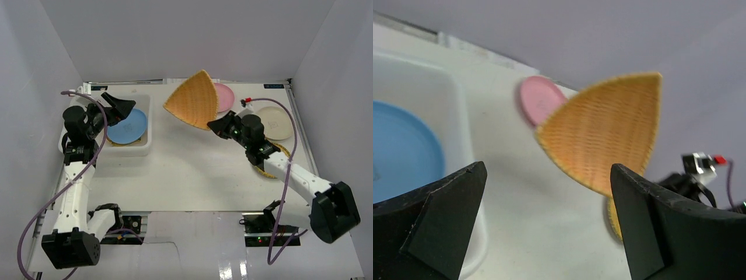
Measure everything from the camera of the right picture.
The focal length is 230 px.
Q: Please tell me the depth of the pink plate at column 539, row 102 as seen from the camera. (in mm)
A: 693 mm
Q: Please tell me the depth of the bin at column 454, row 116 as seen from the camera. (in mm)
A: 362 mm
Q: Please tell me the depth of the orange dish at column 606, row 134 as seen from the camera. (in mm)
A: 372 mm
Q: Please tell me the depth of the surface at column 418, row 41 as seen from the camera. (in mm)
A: 498 mm
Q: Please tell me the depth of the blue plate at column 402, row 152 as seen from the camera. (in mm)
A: 350 mm
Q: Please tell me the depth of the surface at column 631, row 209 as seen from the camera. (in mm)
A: 108 mm
